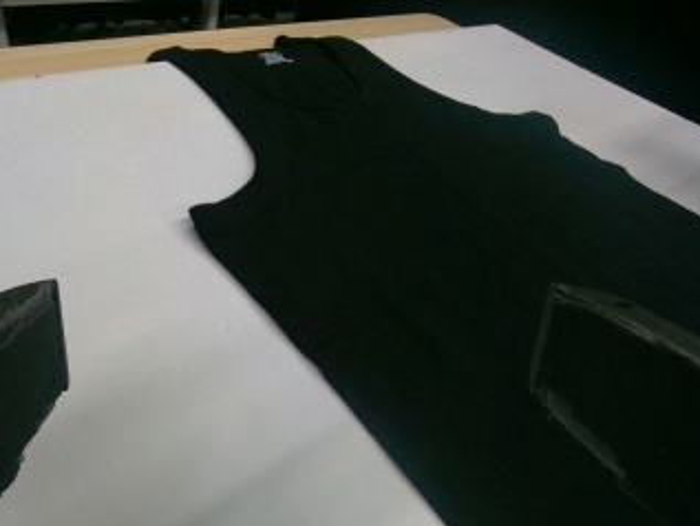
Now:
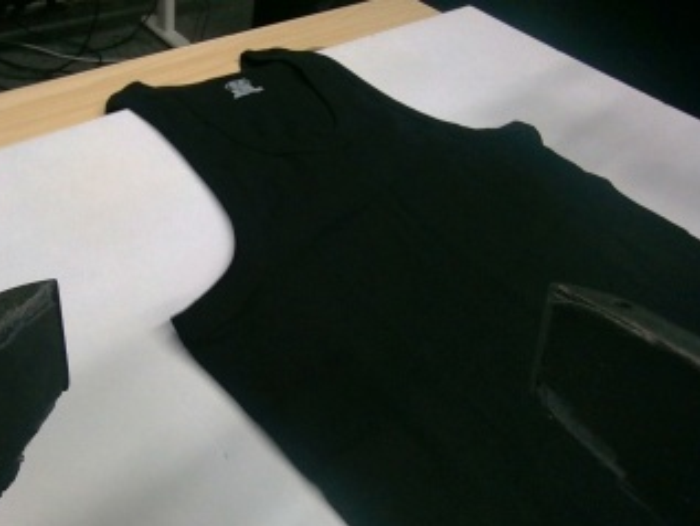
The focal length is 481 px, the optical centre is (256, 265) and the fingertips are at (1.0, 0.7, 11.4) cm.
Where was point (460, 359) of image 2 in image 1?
[465, 284]
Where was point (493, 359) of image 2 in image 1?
[498, 289]
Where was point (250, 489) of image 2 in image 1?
[249, 357]
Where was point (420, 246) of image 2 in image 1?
[432, 193]
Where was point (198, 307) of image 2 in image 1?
[216, 209]
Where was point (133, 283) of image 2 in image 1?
[157, 186]
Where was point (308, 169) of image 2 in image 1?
[330, 122]
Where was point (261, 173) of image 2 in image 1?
[286, 119]
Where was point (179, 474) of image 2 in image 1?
[187, 342]
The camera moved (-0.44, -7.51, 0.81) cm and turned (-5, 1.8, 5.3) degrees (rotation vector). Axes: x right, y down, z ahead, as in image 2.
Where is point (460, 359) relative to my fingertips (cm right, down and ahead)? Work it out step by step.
Same point in image 1: (465, 284)
Lens distortion: small
With the camera's turn undone = (465, 284) rotated by (5, -1.8, -5.3) degrees = (447, 224)
Disparity in y = 224 - 359 = -135 px
Pixels from centre = 224 - 265 = -41 px
Depth = (focal length * move down - pixels from centre * move ahead) / disparity = (481 * (-7.51) - (-41) * 0.81) / (-135) = (-3612.31 - (-33.21)) / (-135) = -3579.1 / (-135) = 26.5 cm
Right of the camera = (x - centre x) * depth / focal length = (460 - 256) * 26.5 / 481 = 11.2 cm
Down from the camera = (y - centre y) * depth / focal length = (359 - 265) * 26.5 / 481 = 5.2 cm
Offset = (right, down, depth) - fingertips = (11.2, 5.2, 26.5) - (1.0, 0.7, 11.4) = (10.2, 4.5, 15.1) cm
Between the fingers? no
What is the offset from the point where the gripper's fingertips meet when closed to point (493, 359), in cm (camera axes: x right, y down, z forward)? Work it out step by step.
Same point in image 1: (498, 289)
Lens distortion: small
With the camera's turn undone = (498, 289) rotated by (5, -1.8, -5.3) degrees = (479, 226)
Disparity in y = 226 - 359 = -133 px
Pixels from centre = 226 - 265 = -39 px
Depth = (focal length * move down - pixels from centre * move ahead) / disparity = (481 * (-7.51) - (-39) * 0.81) / (-133) = (-3612.31 - (-31.59)) / (-133) = -3580.72 / (-133) = 26.9 cm
Right of the camera ~ 13.4 cm
Down from the camera ~ 5.3 cm
Offset = (right, down, depth) - fingertips = (13.4, 5.3, 26.9) - (1.0, 0.7, 11.4) = (12.4, 4.6, 15.5) cm
Between the fingers? no
